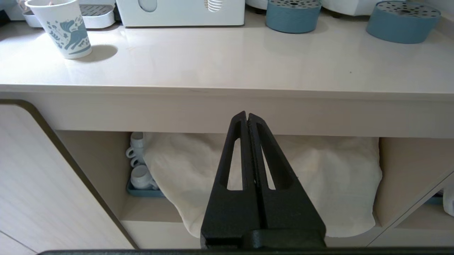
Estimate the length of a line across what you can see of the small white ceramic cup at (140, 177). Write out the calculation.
Physical span: about 7.7 cm
Opposite edges: (135, 167), (147, 189)
Span in the image = sqrt((147 - 135)^2 + (189 - 167)^2) = 25 px
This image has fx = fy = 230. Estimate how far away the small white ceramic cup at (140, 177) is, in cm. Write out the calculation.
Distance = focal length * physical span / span in the image = 230 * 7.7 / 25 = 70.8 cm
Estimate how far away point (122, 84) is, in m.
0.354
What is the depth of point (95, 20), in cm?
49.9
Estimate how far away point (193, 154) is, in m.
0.669
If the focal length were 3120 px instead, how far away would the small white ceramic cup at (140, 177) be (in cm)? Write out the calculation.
Distance = focal length * physical span / span in the image = 3120 * 7.7 / 25 = 961.0 cm
